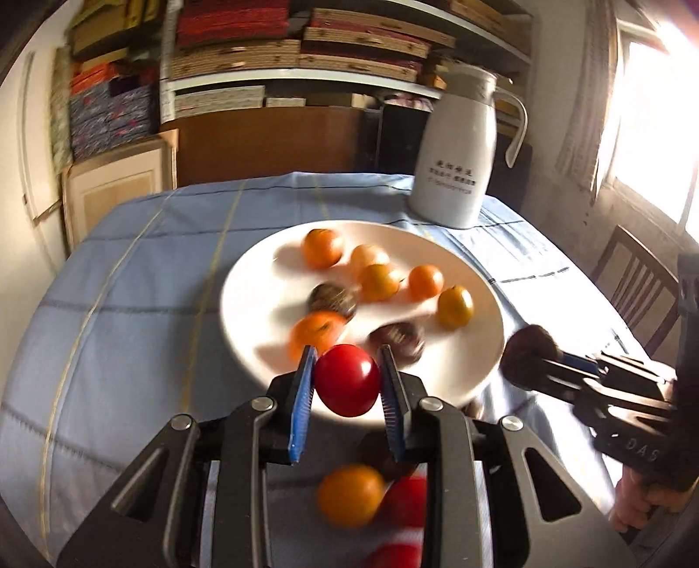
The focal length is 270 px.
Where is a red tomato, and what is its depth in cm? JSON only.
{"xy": [345, 375], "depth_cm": 10.4}
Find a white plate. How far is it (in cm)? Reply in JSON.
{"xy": [268, 286], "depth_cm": 25.8}
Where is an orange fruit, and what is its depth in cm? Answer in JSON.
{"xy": [348, 497], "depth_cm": 10.8}
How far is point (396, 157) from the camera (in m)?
1.07
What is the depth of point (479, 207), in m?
0.44
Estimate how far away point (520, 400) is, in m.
0.19
